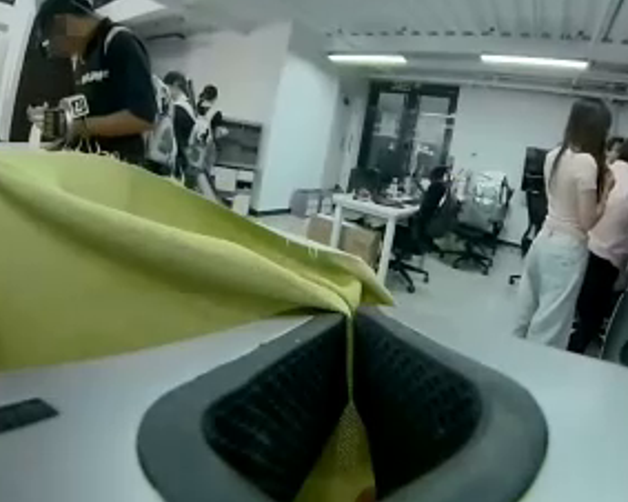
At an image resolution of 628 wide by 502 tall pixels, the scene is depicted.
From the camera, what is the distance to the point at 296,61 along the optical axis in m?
4.314

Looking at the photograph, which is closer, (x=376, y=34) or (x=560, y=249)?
(x=560, y=249)

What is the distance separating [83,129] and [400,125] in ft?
14.700

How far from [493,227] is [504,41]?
2.322m

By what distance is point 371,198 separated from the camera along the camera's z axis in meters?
3.044

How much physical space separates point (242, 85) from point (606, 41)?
15.976ft

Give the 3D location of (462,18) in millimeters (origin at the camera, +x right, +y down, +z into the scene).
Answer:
(1671, -2534, 2904)

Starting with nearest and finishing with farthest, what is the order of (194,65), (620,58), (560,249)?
1. (560,249)
2. (620,58)
3. (194,65)

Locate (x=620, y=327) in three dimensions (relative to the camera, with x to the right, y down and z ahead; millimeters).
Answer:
(1327, 444, 1202)

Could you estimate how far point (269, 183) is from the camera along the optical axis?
4.794m

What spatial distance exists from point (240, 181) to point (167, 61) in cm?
283.6

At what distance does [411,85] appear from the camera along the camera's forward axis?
14.685 feet

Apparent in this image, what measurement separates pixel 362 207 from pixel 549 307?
62.53 inches

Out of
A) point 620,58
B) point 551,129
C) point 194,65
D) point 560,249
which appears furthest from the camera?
point 194,65

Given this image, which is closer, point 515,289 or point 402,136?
point 515,289

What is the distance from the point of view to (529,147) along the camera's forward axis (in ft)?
13.291

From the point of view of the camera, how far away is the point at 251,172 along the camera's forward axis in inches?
174.91

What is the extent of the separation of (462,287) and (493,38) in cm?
298.5

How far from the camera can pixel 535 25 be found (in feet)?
8.441

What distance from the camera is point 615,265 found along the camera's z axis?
156.7 cm

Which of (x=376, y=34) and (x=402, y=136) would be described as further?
(x=402, y=136)

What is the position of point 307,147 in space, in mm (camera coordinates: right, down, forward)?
(-128, -1617, 5168)

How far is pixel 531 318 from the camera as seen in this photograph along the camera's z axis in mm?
1607
